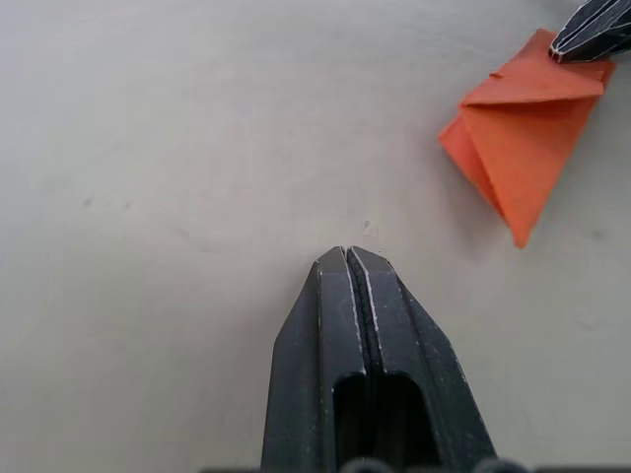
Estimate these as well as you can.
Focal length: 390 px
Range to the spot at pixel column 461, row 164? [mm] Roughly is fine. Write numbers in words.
one hundred twenty-one millimetres
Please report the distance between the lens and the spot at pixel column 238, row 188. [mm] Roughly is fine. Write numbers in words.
one hundred eighteen millimetres
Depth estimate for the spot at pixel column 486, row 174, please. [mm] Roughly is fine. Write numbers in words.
one hundred eleven millimetres
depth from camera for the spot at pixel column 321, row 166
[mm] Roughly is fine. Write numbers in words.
one hundred twenty-two millimetres
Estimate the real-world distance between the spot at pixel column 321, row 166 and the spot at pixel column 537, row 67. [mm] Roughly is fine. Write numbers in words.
ninety-eight millimetres
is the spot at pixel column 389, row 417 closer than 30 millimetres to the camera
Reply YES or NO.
NO
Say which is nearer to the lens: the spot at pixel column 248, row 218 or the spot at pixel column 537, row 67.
the spot at pixel column 248, row 218
